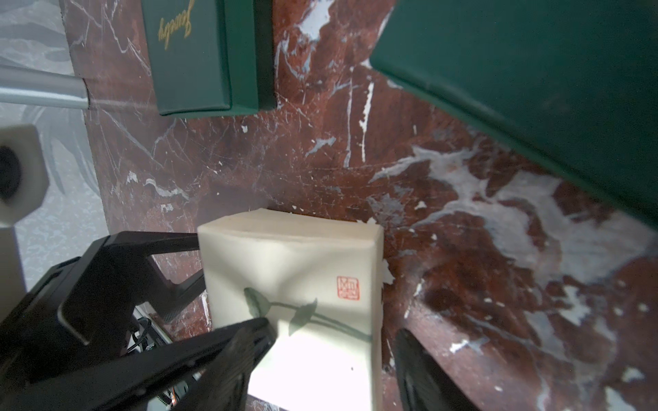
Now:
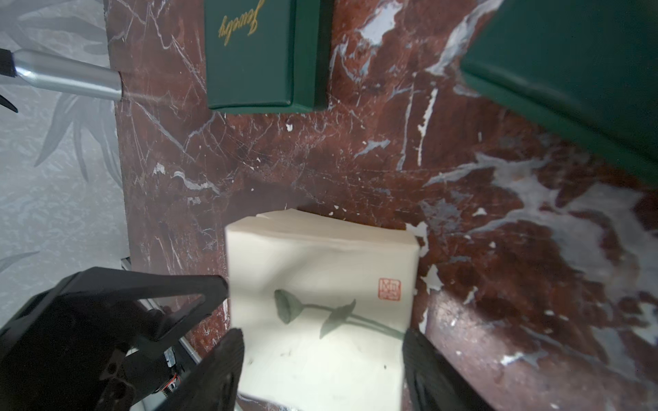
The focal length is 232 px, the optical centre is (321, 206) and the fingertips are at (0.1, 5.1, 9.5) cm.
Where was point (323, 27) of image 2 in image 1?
[261, 24]
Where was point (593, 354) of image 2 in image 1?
[527, 337]
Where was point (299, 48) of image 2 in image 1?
[234, 49]
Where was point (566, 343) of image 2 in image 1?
[504, 328]
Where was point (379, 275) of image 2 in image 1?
[337, 273]
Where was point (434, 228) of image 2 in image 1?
[382, 223]
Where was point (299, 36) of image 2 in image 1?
[232, 37]
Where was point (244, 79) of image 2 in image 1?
[187, 83]
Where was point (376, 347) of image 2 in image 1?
[341, 347]
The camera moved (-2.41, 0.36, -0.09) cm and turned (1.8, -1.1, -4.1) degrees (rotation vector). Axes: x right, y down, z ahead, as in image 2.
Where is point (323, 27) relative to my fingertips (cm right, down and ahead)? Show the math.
In image 1: (261, 24)
Lens distortion: small
With the camera's turn undone = (261, 24) rotated by (-1.8, 1.1, 4.1) degrees = (280, 33)
Parallax in x = 280 - 323 = -43 px
Pixels from centre = 280 - 321 = -41 px
Depth = (focal length * move right - pixels from centre * move ahead) / parallax = (232 * (-2.41) - (-41) * (-0.09)) / (-43) = (-559.12 - 3.69) / (-43) = -562.81 / (-43) = 13.1 cm
Right of the camera ~ 0.1 cm
Down from the camera ~ -9.5 cm
From the fingertips = (right, down, depth) - fingertips = (0.1, -9.5, 13.1) - (0.1, 5.1, 9.5) = (0.0, -14.6, 3.6) cm
Between the fingers? no
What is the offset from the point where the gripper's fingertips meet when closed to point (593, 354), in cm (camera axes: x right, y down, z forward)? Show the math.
In image 1: (527, 337)
Lens distortion: small
With the camera's turn undone = (527, 337) rotated by (-1.8, 1.1, 4.1) degrees = (529, 364)
Parallax in x = 529 - 593 = -64 px
Pixels from centre = 529 - 321 = 208 px
Depth = (focal length * move right - pixels from centre * move ahead) / parallax = (232 * (-2.41) - 208 * (-0.09)) / (-64) = (-559.12 - (-18.72)) / (-64) = -540.4 / (-64) = 8.4 cm
Right of the camera ~ 10.0 cm
Down from the camera ~ 5.0 cm
From the fingertips = (right, down, depth) - fingertips = (10.0, 5.0, 8.4) - (0.1, 5.1, 9.5) = (9.9, -0.1, -1.1) cm
Between the fingers? no
